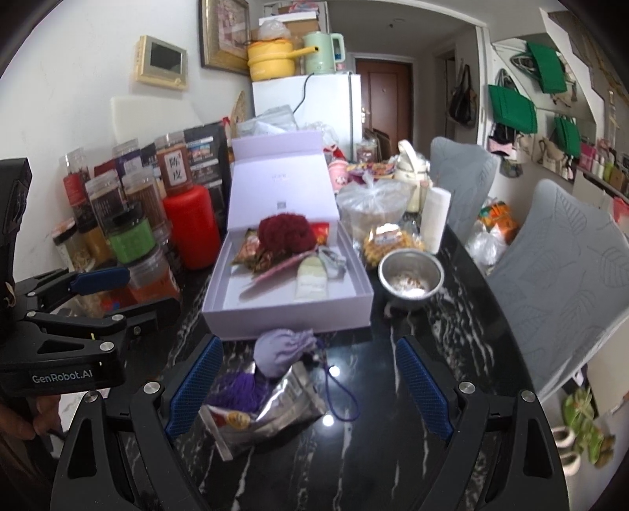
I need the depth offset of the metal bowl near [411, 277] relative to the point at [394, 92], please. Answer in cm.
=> -252.6 centimetres.
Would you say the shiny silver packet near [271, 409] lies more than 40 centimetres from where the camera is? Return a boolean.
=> False
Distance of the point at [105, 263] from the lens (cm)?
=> 30.2 centimetres.
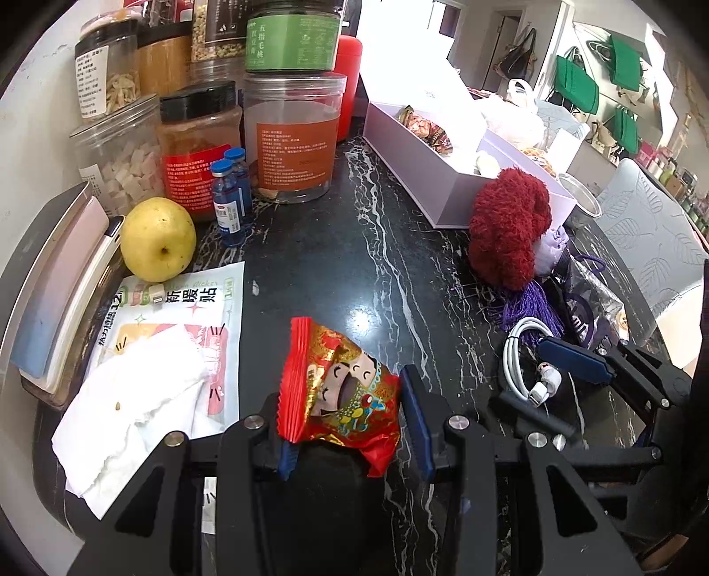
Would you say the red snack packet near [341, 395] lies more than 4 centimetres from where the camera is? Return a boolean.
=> True
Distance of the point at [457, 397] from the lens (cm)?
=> 13.9 centimetres.
